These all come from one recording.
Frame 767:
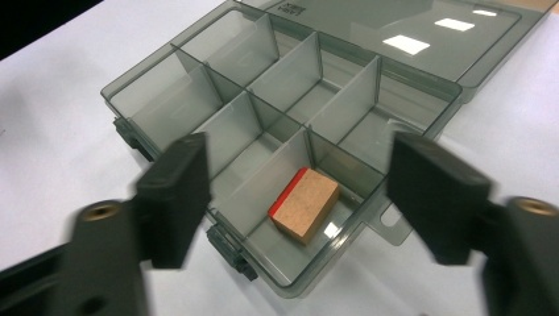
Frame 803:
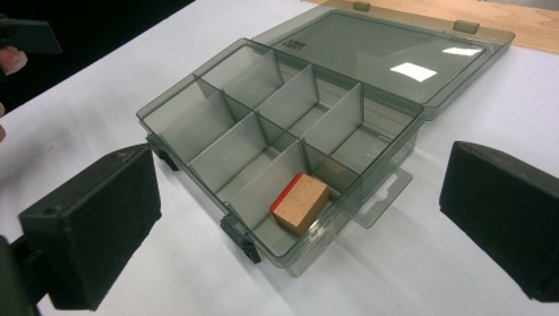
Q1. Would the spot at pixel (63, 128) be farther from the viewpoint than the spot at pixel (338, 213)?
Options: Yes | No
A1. Yes

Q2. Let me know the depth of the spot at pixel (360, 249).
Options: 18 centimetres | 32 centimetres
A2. 18 centimetres

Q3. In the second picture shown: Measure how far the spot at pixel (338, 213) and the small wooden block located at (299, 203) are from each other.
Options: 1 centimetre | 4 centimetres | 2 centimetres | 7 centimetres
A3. 4 centimetres

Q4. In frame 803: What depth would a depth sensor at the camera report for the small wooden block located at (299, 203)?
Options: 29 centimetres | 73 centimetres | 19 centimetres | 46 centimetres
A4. 19 centimetres

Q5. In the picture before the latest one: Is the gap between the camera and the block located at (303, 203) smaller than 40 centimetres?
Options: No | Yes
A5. Yes

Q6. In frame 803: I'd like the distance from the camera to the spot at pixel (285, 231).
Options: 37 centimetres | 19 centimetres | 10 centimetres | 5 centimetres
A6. 19 centimetres

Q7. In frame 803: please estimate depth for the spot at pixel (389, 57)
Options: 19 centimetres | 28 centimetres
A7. 28 centimetres

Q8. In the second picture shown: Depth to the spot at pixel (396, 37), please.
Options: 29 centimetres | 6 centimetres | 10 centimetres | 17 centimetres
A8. 29 centimetres

